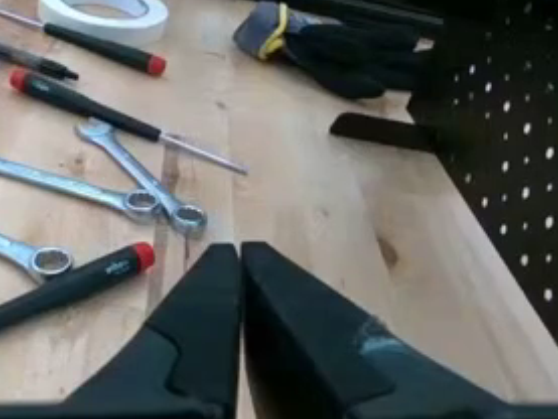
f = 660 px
**Question:** How far away from the viewer does pixel (9, 180) sit?
A. 155.7 cm B. 16.0 cm C. 72.9 cm D. 34.1 cm
**Answer:** D. 34.1 cm

**Question:** depth from camera for pixel (81, 190)
A. 34.9 cm B. 23.6 cm
**Answer:** A. 34.9 cm

**Question:** Estimate how far from the lens pixel (377, 379) is.
A. 4.2 cm B. 6.7 cm
**Answer:** B. 6.7 cm

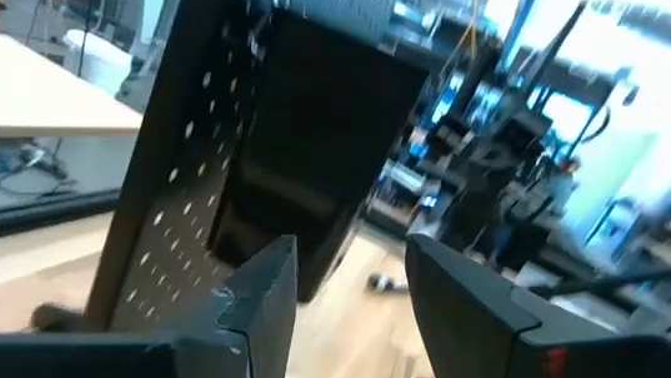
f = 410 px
**Question:** How far away from the viewer does pixel (169, 105) sit?
A. 86.5 cm B. 39.7 cm C. 18.2 cm
**Answer:** C. 18.2 cm

**Question:** depth from camera for pixel (464, 332)
A. 4.2 cm B. 13.2 cm C. 23.3 cm D. 7.4 cm
**Answer:** D. 7.4 cm

**Question:** Estimate how far from the lens pixel (529, 110) is.
A. 55.6 cm B. 25.3 cm
**Answer:** A. 55.6 cm

